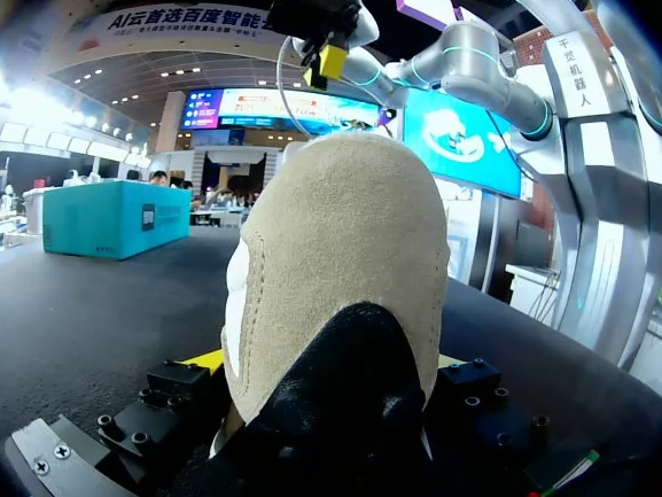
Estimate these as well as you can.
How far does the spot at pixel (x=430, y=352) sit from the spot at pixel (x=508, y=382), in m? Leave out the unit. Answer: 0.14
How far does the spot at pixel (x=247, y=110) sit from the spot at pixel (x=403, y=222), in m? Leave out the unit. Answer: 7.39
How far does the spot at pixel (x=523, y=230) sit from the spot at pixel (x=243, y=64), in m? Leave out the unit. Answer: 7.09
